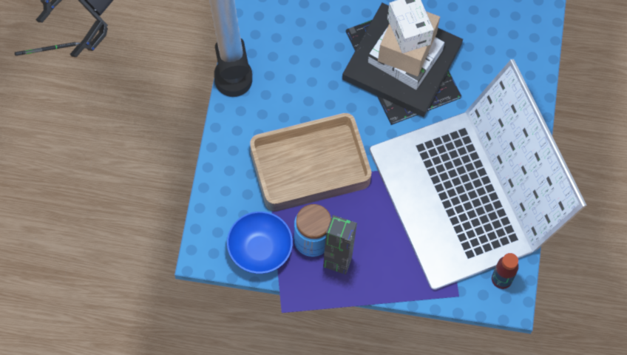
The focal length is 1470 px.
[request] The pen at (x=46, y=48) and the bowl at (x=259, y=242): distance? Round it.
[reply] Roughly 2 feet
[request] The tray at (x=310, y=162) and the box at (x=339, y=244): distance? Round it.
[reply] Roughly 1 foot
[request] The spot at (x=518, y=279) and the spot at (x=82, y=95): distance? Round it.
[reply] Roughly 5 feet
[request] The spot at (x=585, y=332) and the spot at (x=372, y=23): distance? Round it.
[reply] Roughly 4 feet
[request] The spot at (x=577, y=295) and the spot at (x=444, y=221): distance? Round it.
[reply] Roughly 3 feet
[request] Please tell me the depth of the box at (x=339, y=244) as seen from the camera. Round it.
[reply] Roughly 9 feet
